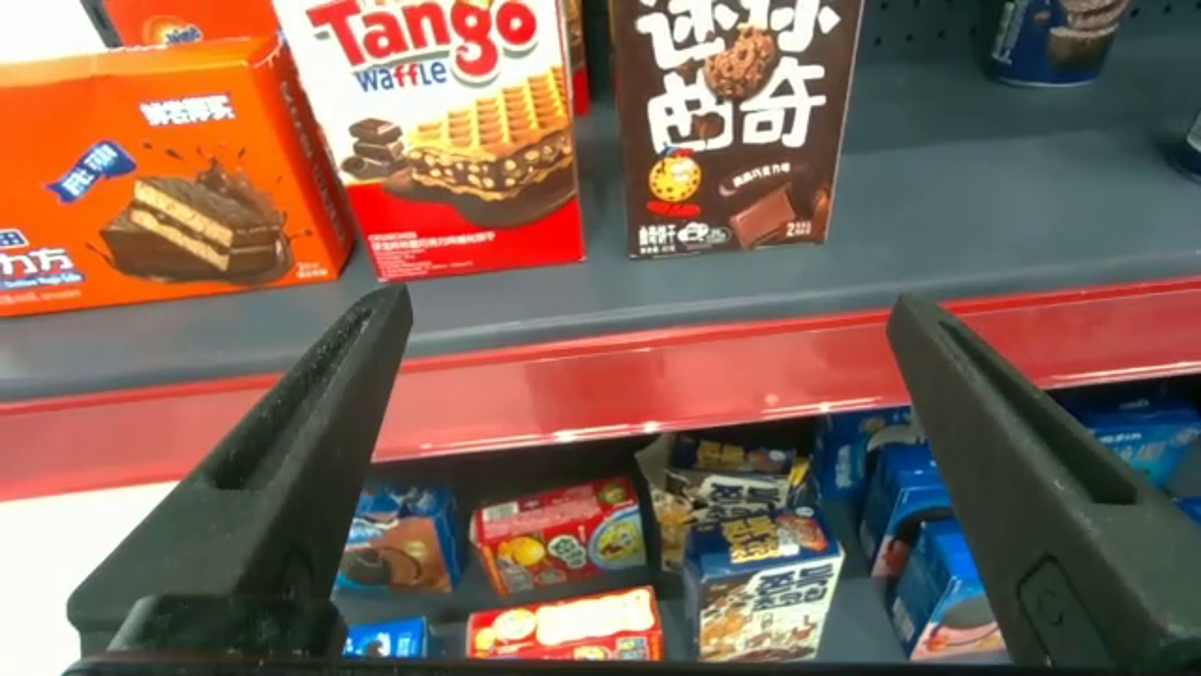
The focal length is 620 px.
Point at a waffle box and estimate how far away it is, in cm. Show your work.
Pixel: (441, 122)
Edges: (330, 141), (573, 123)
Size in the image = √((573 - 330)² + (141 - 123)²) = 244 px
Actual size ≈ 9.7 cm
Depth = focal length · actual size / size in the image = 620 · 9.7 / 244 = 24.6 cm
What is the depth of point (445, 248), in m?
0.28
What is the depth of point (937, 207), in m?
0.30
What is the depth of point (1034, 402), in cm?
9.3
